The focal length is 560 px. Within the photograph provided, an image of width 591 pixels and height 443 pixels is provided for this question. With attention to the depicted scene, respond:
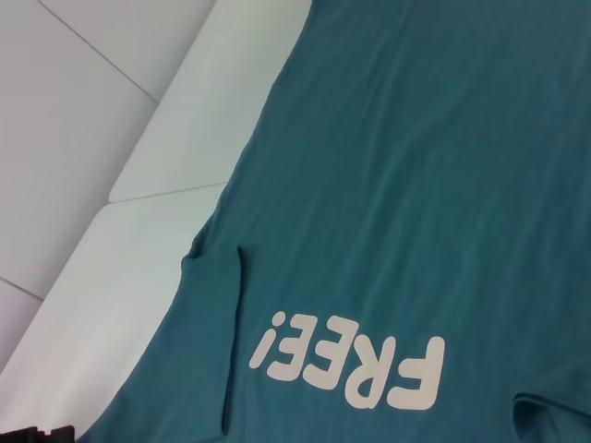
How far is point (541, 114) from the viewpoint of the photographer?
0.40 metres

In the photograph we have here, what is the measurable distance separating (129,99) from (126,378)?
53.3 centimetres

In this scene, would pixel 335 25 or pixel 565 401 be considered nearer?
pixel 565 401

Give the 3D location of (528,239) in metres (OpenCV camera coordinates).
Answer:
(0.141, 0.010, 0.349)

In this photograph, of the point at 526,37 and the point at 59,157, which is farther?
the point at 59,157

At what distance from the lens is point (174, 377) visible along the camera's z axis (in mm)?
505

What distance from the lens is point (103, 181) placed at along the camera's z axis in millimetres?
911

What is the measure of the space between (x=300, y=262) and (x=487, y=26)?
0.859 feet

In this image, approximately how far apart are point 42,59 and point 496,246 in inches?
29.45

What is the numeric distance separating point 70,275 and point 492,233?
0.64 metres

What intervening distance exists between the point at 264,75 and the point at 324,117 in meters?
0.20

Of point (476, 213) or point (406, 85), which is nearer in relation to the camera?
point (476, 213)

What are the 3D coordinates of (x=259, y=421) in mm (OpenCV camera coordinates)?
(-31, 146, 416)

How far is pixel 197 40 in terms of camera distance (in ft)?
3.33

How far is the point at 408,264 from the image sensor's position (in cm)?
40.1

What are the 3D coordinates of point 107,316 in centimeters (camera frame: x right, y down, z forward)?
(-22.9, 10.9, 66.8)

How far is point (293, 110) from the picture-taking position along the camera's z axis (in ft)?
2.08

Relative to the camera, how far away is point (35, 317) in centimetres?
81.1

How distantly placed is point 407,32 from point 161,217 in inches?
14.76

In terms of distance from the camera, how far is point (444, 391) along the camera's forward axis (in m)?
0.33

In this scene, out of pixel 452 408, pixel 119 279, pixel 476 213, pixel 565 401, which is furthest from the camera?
pixel 119 279

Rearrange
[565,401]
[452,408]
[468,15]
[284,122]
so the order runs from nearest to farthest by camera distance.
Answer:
1. [565,401]
2. [452,408]
3. [468,15]
4. [284,122]

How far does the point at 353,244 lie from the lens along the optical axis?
0.45 metres
